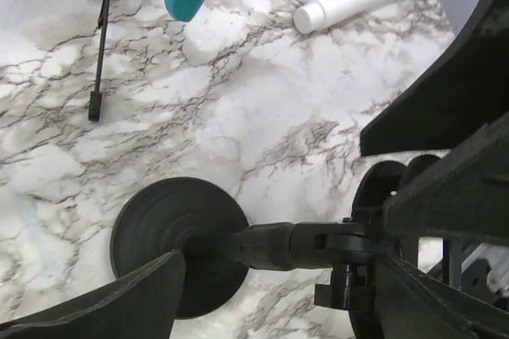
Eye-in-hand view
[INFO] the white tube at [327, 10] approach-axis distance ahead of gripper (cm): 33.0
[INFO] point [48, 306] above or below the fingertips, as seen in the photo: below
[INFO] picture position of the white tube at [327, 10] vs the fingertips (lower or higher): higher
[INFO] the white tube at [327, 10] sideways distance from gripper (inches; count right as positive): +1.6
